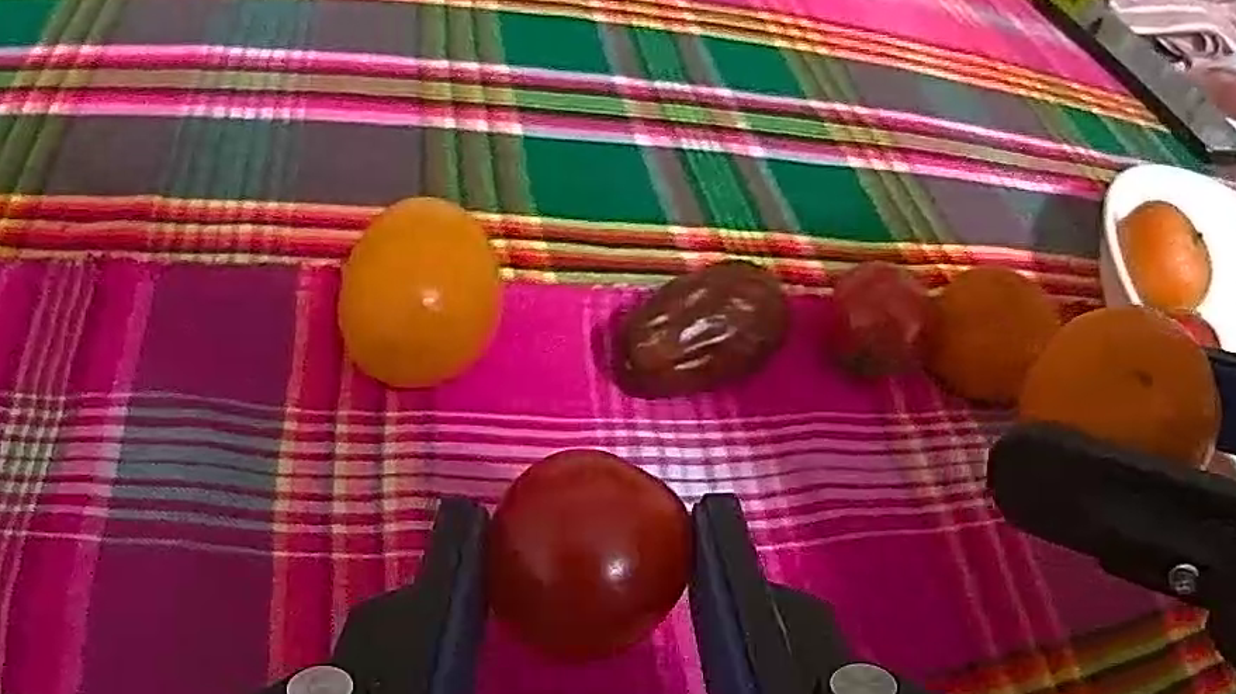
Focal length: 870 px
how wide would u say the red tomato is
Roughly is fine. -> 3cm
